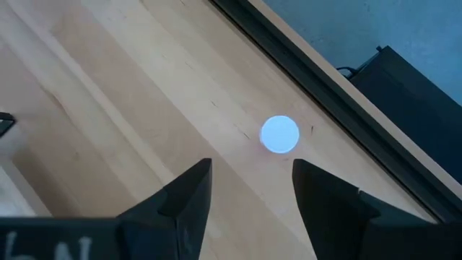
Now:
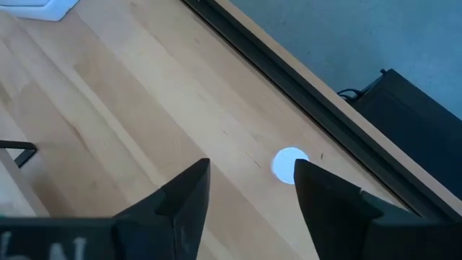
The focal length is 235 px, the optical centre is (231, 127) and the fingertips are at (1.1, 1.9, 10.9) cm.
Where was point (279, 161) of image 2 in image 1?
[268, 130]
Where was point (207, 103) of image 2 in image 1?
[195, 72]
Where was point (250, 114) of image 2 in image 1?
[240, 84]
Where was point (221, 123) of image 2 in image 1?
[210, 94]
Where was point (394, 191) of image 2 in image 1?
[390, 170]
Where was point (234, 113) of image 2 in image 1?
[223, 82]
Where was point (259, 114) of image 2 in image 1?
[249, 84]
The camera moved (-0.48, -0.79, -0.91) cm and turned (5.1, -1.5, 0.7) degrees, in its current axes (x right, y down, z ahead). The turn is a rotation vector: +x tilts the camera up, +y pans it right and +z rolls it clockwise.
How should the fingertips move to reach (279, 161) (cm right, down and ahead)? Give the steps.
Match in image 1: (268, 130)
Lens distortion: small
With the camera's turn undone = (268, 130) rotated by (-5.1, 1.5, -0.7) degrees = (275, 151)
Parallax in y = 151 − 161 = -10 px
Pixels from centre = 151 − 127 = 24 px
Depth = (focal length × move down − pixels from centre × move ahead) ÷ parallax = (235 × (-0.79) − 24 × (-0.91)) ÷ (-10) = (-185.65 − (-21.84)) ÷ (-10) = -163.81 ÷ (-10) = 16.4 cm
Right of the camera = (x − centre x) × depth ÷ focal length = (279 − 231) × 16.4 ÷ 235 = 3.3 cm
Down from the camera = (y − centre y) × depth ÷ focal length = (161 − 127) × 16.4 ÷ 235 = 2.4 cm
From the fingertips = (right, down, depth) − fingertips = (3.3, 2.4, 16.4) − (1.1, 1.9, 10.9) = (2.2, 0.5, 5.5) cm
Is that point where the fingertips would close? no
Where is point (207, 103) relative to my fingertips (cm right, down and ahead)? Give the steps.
Match in image 1: (195, 72)
Lens distortion: small
With the camera's turn undone = (195, 72) rotated by (-5.1, 1.5, -0.7) degrees = (201, 94)
Parallax in y = 94 − 103 = -9 px, too small to triangulate
Estimated depth ≈ 25.1 cm
Right of the camera = (x − centre x) × depth ÷ focal length = (207 − 231) × 25.1 ÷ 235 = -2.6 cm
Down from the camera = (y − centre y) × depth ÷ focal length = (103 − 127) × 25.1 ÷ 235 = -2.6 cm
From the fingertips = (right, down, depth) − fingertips = (-2.6, -2.6, 25.1) − (1.1, 1.9, 10.9) = (-3.7, -4.5, 14.2) cm
Is that point where the fingertips would close? no
